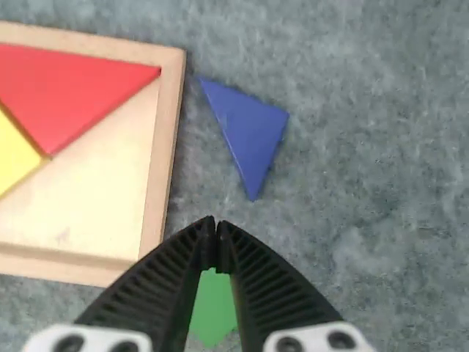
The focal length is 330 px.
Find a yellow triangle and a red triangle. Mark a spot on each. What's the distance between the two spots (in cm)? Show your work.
Yellow triangle: pixel (15, 154), depth ≈ 16.3 cm
Red triangle: pixel (67, 88), depth ≈ 16.0 cm
Offset in the image plane ≈ 4.1 cm
Depth offset = 16.3 − 16.0 = 0.3 cm
Distance = √(offset in the image plane² + depth offset²) = √(4.1² + 0.3²) = 4.1 cm
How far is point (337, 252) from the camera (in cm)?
17.8
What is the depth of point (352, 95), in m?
0.169
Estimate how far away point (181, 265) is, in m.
0.101
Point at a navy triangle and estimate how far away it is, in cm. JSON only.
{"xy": [249, 140], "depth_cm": 16.3}
